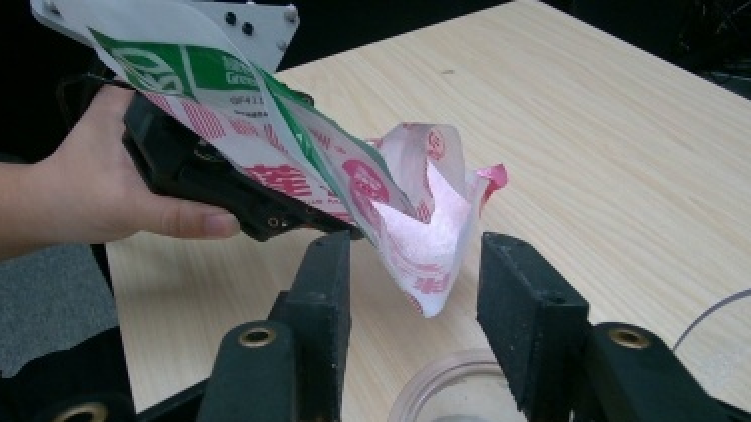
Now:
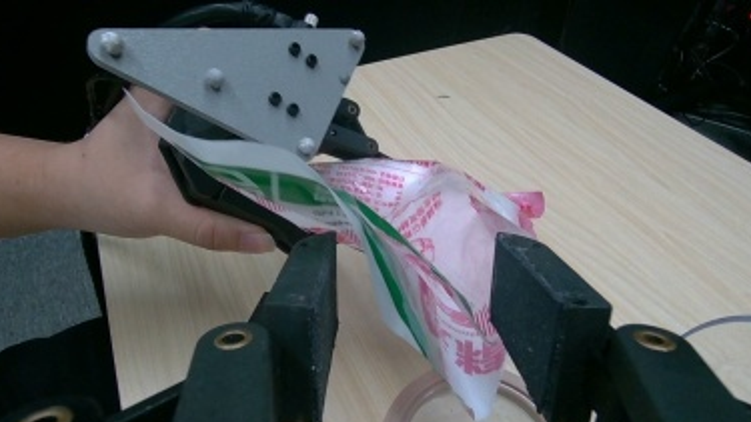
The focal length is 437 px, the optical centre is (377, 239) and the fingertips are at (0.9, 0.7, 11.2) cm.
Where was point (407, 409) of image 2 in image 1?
[415, 400]
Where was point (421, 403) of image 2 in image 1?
[430, 393]
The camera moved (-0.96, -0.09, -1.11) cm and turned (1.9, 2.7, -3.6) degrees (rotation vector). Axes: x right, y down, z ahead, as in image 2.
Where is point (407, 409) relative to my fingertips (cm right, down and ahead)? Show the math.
Match in image 1: (415, 400)
Lens distortion: small
With the camera's turn undone = (415, 400) rotated by (-1.9, -2.7, 3.6) degrees = (384, 418)
Parallax in x = 384 - 407 = -23 px
Pixels from centre = 384 - 377 = 7 px
Depth = (focal length · move right - pixels from centre · move ahead) / parallax = (437 · (-0.96) - 7 · (-1.11)) / (-23) = (-419.52 - (-7.77)) / (-23) = -411.75 / (-23) = 17.9 cm
Right of the camera = (x - centre x) · depth / focal length = (407 - 377) · 17.9 / 437 = 1.2 cm
Down from the camera = (y - centre y) · depth / focal length = (409 - 239) · 17.9 / 437 = 7.0 cm
From the fingertips = (right, down, depth) - fingertips = (1.2, 7.0, 17.9) - (0.9, 0.7, 11.2) = (0.3, 6.3, 6.7) cm
Is that point where the fingertips would close? no
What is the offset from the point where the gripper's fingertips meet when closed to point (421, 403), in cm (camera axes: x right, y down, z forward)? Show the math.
Match in image 1: (430, 393)
Lens distortion: small
With the camera's turn undone = (430, 393) rotated by (-1.9, -2.7, 3.6) degrees = (399, 411)
Parallax in x = 399 - 421 = -22 px
Pixels from centre = 399 - 377 = 22 px
Depth = (focal length · move right - pixels from centre · move ahead) / parallax = (437 · (-0.96) - 22 · (-1.11)) / (-22) = (-419.52 - (-24.42)) / (-22) = -395.1 / (-22) = 18.0 cm
Right of the camera = (x - centre x) · depth / focal length = (421 - 377) · 18.0 / 437 = 1.8 cm
Down from the camera = (y - centre y) · depth / focal length = (403 - 239) · 18.0 / 437 = 6.8 cm
From the fingertips = (right, down, depth) - fingertips = (1.8, 6.8, 18.0) - (0.9, 0.7, 11.2) = (0.9, 6.1, 6.8) cm
Is that point where the fingertips would close? no
